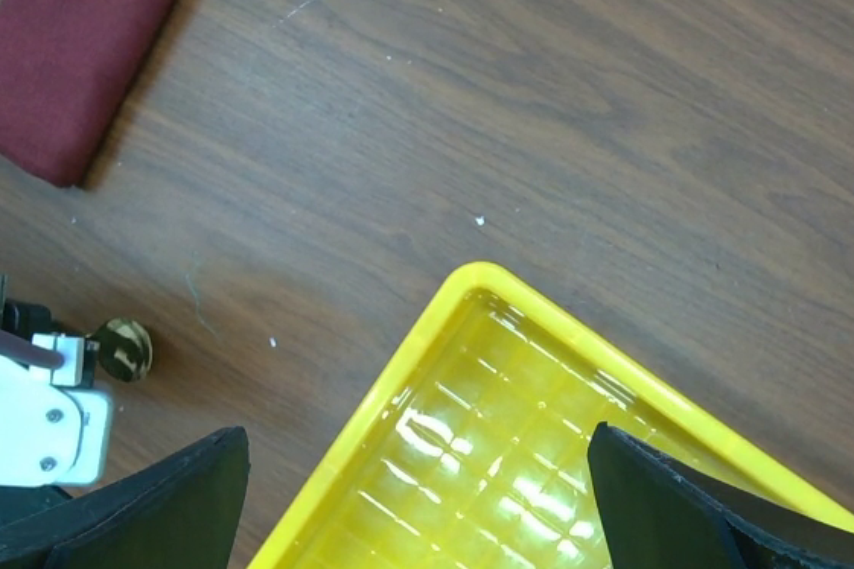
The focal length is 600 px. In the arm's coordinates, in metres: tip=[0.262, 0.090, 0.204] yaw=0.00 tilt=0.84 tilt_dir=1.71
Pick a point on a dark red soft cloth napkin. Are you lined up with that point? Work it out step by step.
Dark red soft cloth napkin: at (43, 82)
Spot straight below the gripper: (473, 382)
Gap right in the picture: about -0.246 m
Gap up in the picture: about 0.172 m
Picture right, in the arm's axes = (cos(yaw), sin(yaw)) = (cos(0.00), sin(0.00)) = (1.000, 0.000)
Picture up, in the arm's axes = (-sin(yaw), cos(yaw)) = (0.000, 1.000)
Move = gap right * picture right + gap up * picture up = -0.246 * (1.000, 0.000) + 0.172 * (0.000, 1.000) = (-0.246, 0.172) m
Target = tip + move = (0.262, 0.090) + (-0.246, 0.172) = (0.016, 0.262) m
Length of the move = sqrt((-0.246)^2 + 0.172^2) = 0.300 m
Lined up (within 0.02 m)? 0.300 >= 0.02, so no
